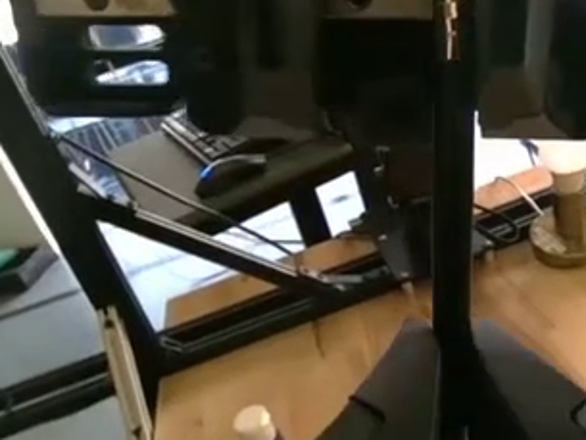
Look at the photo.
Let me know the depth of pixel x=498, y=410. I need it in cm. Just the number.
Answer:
7.3
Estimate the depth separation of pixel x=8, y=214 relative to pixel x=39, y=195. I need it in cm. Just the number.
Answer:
302.9
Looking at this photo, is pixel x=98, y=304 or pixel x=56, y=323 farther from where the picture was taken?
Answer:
pixel x=56, y=323
